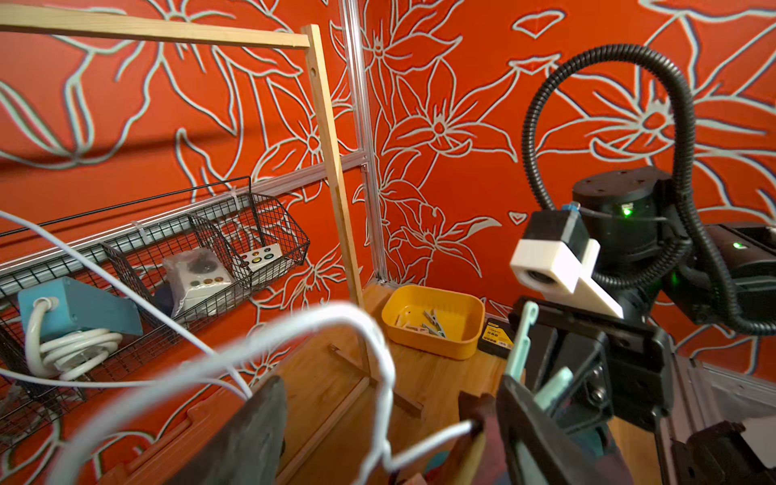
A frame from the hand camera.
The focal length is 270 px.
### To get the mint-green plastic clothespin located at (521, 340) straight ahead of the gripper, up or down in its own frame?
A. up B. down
B

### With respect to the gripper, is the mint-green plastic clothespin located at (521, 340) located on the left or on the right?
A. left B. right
B

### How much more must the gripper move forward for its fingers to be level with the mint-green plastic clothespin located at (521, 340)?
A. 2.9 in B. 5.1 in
A

